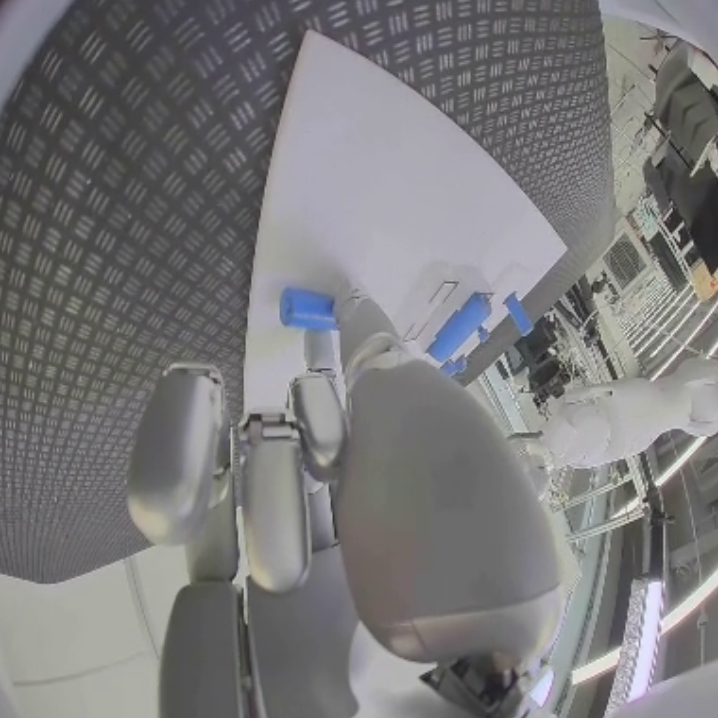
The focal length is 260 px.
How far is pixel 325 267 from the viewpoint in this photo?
0.12m

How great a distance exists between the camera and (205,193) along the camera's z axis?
0.07 meters

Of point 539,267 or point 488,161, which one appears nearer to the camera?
point 488,161

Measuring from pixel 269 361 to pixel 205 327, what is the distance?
0.04 metres

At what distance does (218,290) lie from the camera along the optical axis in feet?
0.32

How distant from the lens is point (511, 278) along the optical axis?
241 millimetres

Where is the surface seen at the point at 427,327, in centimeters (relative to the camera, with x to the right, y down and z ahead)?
(5.4, -2.0, 19.6)

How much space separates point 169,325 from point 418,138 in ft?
0.40

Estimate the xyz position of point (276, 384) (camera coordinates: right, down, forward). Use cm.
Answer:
(-5.6, 1.3, 16.7)

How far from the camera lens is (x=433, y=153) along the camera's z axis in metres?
0.10

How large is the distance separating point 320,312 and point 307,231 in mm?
35

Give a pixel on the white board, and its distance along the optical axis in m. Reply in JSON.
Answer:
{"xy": [388, 165], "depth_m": 0.091}

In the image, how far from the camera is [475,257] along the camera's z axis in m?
0.17

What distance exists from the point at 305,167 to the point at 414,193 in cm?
5.4

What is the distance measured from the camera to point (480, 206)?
0.13 m

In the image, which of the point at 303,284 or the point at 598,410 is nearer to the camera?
the point at 303,284

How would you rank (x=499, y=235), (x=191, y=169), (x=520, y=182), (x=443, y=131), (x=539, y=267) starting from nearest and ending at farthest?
(x=191, y=169), (x=443, y=131), (x=520, y=182), (x=499, y=235), (x=539, y=267)

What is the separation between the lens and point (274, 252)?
0.10 m
